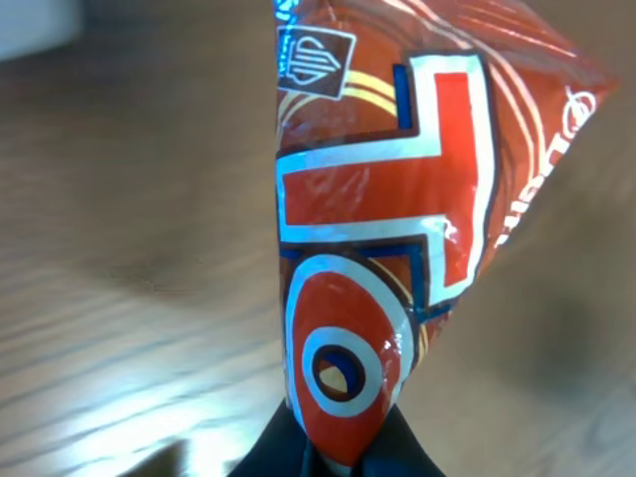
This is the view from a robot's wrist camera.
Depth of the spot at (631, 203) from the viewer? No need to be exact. approximately 0.38 m
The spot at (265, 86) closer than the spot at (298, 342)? no
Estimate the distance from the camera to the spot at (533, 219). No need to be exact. approximately 0.32 m
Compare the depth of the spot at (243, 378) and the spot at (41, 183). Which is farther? the spot at (243, 378)
